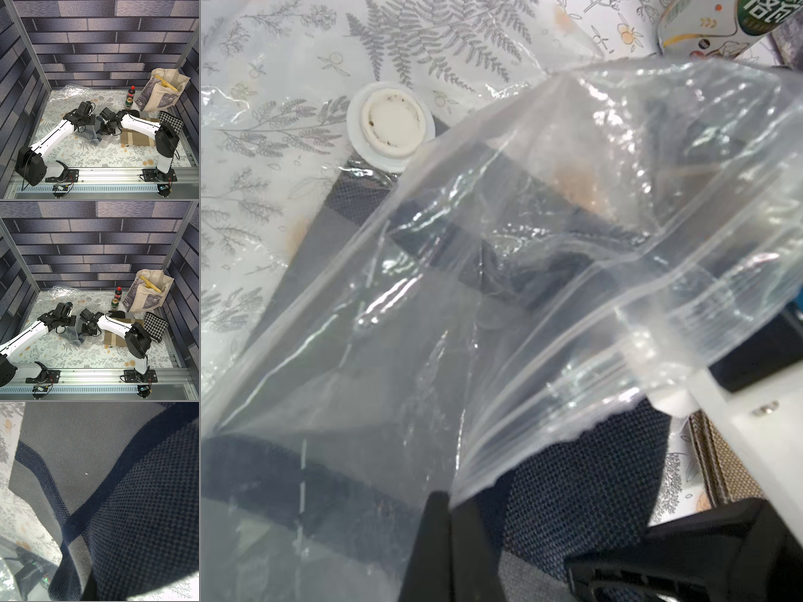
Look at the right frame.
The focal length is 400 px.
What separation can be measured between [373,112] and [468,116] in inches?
2.71

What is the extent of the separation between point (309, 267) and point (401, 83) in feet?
0.450

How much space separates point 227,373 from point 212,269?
5.8 cm

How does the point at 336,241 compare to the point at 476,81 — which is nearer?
the point at 336,241

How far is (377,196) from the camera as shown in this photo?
0.253 m

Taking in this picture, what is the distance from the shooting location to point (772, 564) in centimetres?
14.6

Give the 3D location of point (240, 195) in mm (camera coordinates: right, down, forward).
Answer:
(-161, -61, 221)

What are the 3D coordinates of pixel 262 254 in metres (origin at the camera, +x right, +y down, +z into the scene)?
(-0.147, -0.027, 0.223)

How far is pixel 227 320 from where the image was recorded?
21.3cm

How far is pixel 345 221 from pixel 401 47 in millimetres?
127

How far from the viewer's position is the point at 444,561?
73mm

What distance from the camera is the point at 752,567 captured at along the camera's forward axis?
0.146 m

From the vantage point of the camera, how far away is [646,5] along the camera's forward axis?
1.180 ft

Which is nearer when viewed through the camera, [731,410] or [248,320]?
[731,410]

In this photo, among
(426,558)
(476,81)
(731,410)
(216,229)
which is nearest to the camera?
(426,558)

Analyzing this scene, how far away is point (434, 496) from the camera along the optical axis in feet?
0.296

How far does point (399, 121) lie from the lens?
262 mm

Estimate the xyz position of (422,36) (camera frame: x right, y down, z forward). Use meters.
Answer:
(-0.059, -0.180, 0.277)

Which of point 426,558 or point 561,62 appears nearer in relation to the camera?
point 426,558

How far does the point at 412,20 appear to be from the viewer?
0.901 feet

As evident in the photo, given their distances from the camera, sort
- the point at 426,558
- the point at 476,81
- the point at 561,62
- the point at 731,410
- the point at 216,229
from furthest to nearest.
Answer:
the point at 561,62
the point at 476,81
the point at 216,229
the point at 731,410
the point at 426,558
